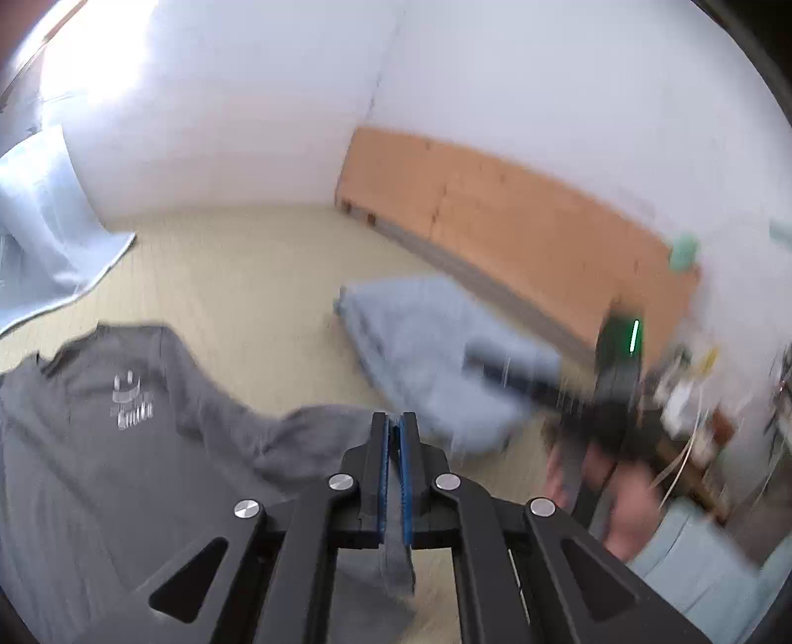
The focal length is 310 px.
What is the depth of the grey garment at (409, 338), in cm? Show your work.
Physical size ≈ 32.9 cm
Opposite edges: (340, 292), (525, 416)
Size in the image = √((525 - 340)² + (416 - 292)²) = 223 px
Distance from the camera = focal length · physical size / size in the image = 310 · 32.9 / 223 = 45.7 cm
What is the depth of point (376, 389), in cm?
47.7
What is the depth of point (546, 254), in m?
0.779
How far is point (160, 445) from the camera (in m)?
0.281
